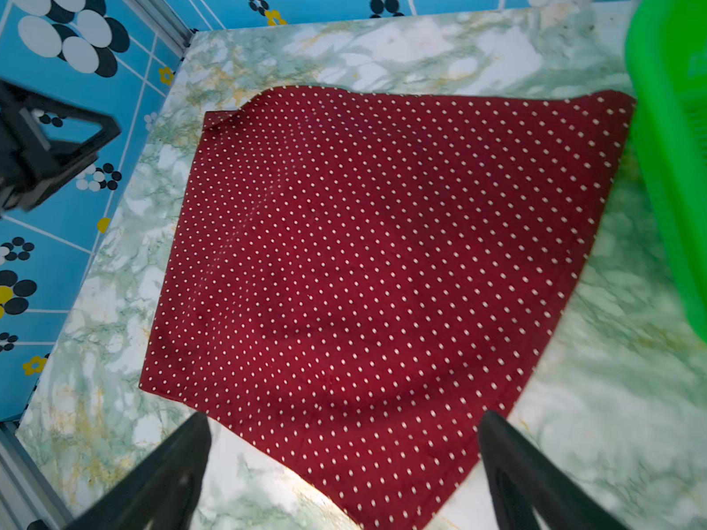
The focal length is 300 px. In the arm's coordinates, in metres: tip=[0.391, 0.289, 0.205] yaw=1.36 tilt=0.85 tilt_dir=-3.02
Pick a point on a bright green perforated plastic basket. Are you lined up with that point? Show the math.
Bright green perforated plastic basket: pixel (677, 183)
Going straight down, the gripper lands at: (409, 390)
Offset right in the picture ~ 0.163 m
Offset up in the picture ~ 0.108 m
Picture right, in the arm's axes = (cos(yaw), sin(yaw)) = (cos(1.36), sin(1.36)) = (0.209, 0.978)
Picture up, in the arm's axes = (-sin(yaw), cos(yaw)) = (-0.978, 0.209)
Move = offset right * picture right + offset up * picture up = 0.163 * (0.209, 0.978) + 0.108 * (-0.978, 0.209) = (-0.072, 0.182) m
New position = tip + move = (0.391, 0.289) + (-0.072, 0.182) = (0.319, 0.471) m
Length of the move = sqrt((-0.072)**2 + 0.182**2) = 0.196 m
Lined up (within 0.02 m)? 0.196 >= 0.02, so no
